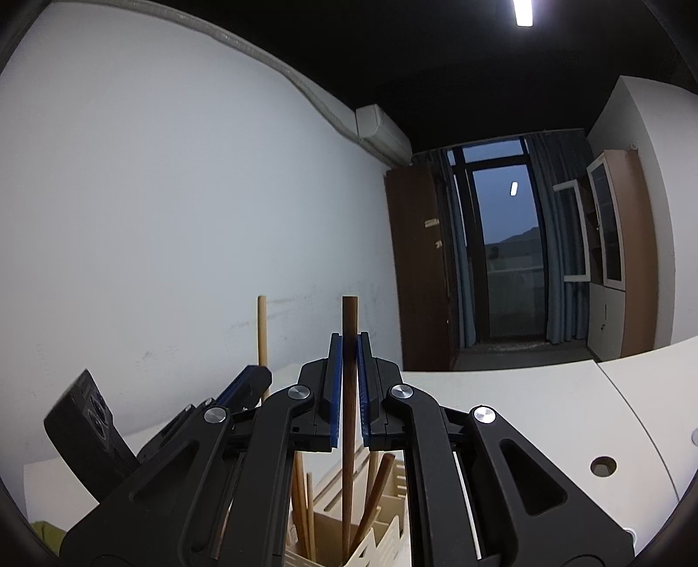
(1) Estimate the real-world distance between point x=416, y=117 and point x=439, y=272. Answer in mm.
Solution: 1645 mm.
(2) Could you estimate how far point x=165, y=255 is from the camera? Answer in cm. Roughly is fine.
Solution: 68 cm.
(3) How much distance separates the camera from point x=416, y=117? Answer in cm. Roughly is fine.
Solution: 235 cm.
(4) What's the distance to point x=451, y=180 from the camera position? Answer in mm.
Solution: 2888 mm.
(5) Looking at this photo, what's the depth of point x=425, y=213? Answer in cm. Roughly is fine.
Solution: 206 cm.
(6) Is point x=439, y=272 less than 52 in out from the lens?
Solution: No.
